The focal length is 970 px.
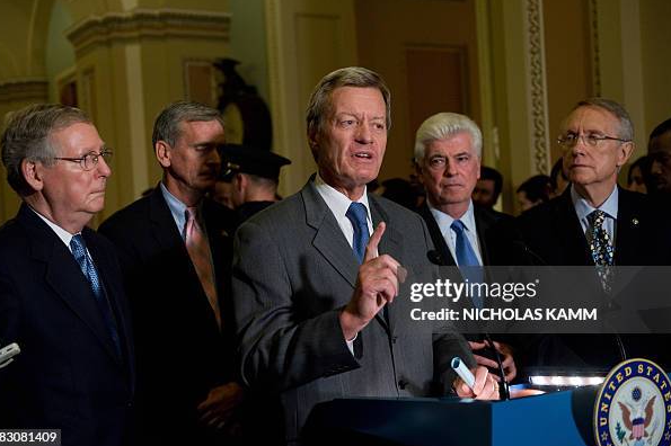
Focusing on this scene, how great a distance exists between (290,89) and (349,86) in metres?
5.71

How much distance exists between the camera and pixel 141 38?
9.22 m

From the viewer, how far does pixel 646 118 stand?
4.95 m

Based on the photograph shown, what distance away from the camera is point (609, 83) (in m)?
5.07

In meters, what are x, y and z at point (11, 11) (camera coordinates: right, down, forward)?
(-4.54, -2.97, 13.62)

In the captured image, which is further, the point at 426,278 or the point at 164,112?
the point at 164,112

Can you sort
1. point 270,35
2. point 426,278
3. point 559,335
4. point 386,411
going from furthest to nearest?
point 270,35 > point 559,335 > point 426,278 > point 386,411

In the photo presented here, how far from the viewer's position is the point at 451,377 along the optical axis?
6.97 ft

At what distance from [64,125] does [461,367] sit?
1135 mm

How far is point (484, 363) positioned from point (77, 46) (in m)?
8.31

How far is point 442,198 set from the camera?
3.26 metres

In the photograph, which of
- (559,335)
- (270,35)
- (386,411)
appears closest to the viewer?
(386,411)

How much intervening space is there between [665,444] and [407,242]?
0.74 meters

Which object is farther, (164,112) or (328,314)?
(164,112)

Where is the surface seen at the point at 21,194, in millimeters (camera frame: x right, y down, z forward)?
(-760, -70, 2353)

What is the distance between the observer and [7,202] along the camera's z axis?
1415 centimetres

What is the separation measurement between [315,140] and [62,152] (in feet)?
2.03

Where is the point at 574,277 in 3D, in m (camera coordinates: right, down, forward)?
(0.68, 0.15, 2.74)

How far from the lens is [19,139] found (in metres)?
2.33

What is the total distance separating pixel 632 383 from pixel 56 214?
54.3 inches

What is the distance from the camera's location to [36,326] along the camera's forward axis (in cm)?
214

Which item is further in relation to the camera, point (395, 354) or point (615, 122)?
point (615, 122)

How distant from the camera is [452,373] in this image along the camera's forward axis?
2.12 meters
